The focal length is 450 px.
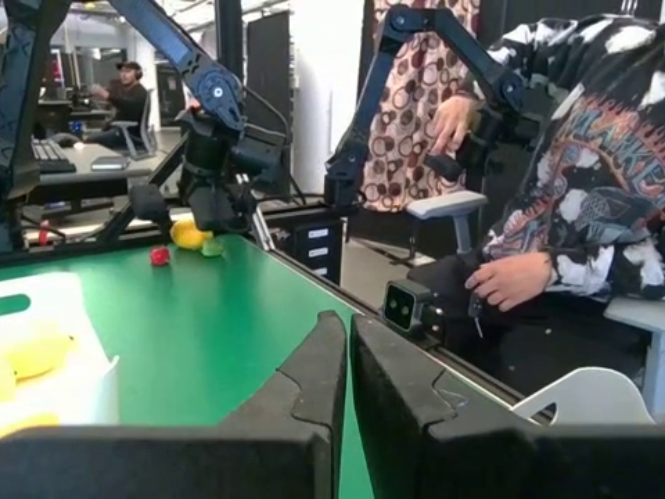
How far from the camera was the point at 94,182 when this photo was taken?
41.61 inches

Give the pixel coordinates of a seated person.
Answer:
[610,180]

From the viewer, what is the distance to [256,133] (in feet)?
1.977

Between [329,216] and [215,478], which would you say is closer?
[215,478]

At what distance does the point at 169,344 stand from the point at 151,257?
9.97 inches

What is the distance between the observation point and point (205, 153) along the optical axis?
60.0 cm

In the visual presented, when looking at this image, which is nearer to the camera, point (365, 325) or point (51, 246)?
point (365, 325)

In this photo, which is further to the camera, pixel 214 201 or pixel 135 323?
pixel 214 201

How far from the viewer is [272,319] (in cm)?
51.1

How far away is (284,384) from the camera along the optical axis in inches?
2.73

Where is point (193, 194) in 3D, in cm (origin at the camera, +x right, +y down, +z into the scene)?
(-19.7, -7.7, 62.3)

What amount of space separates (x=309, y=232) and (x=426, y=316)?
48.3cm

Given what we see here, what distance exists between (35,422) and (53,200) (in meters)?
0.943

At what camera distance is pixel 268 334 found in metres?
0.477

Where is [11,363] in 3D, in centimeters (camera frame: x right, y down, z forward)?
(-23.4, 8.3, 31.1)

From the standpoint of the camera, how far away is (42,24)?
532mm

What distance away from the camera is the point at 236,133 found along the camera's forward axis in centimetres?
59.3

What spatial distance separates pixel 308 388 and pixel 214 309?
0.482 meters
